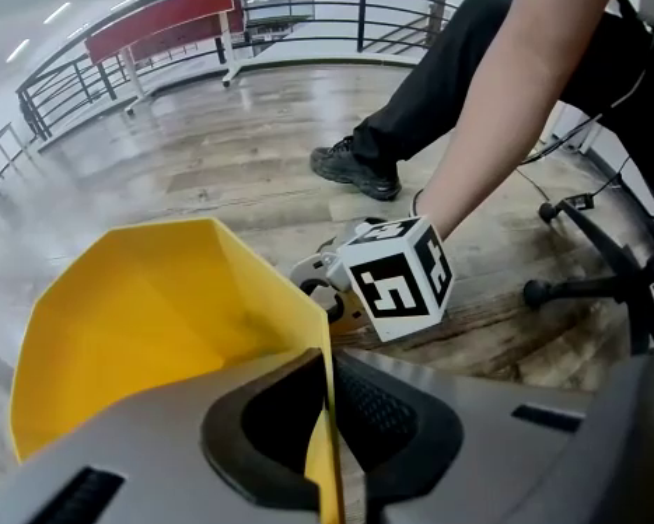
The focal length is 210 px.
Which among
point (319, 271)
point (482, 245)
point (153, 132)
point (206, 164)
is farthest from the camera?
point (153, 132)

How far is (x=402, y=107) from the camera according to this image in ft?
1.21

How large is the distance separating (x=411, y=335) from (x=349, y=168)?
1.403ft

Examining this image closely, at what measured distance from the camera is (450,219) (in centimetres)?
21.3

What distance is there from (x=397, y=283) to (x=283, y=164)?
60.9 cm

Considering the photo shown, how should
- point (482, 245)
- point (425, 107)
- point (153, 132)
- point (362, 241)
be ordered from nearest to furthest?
point (362, 241) < point (425, 107) < point (482, 245) < point (153, 132)

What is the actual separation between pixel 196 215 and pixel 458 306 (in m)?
0.67

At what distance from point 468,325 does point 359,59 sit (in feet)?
7.92

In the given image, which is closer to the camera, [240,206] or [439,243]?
[439,243]

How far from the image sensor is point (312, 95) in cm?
98.3

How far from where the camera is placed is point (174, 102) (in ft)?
3.60

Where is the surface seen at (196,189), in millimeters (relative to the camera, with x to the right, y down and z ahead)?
(-402, -219, 567)

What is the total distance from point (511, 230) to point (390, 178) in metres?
0.39

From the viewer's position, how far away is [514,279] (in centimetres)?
41.8

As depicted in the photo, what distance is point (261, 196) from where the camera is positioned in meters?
0.55

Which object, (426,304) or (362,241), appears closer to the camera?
(426,304)

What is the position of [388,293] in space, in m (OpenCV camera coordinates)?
(0.047, 0.024, 0.158)

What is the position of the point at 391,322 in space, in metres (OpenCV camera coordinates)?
(0.053, 0.051, 0.169)

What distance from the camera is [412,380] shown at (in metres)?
0.07

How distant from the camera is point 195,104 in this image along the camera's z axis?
3.339ft

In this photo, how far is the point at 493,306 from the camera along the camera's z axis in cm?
38.7

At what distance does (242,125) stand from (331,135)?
414mm
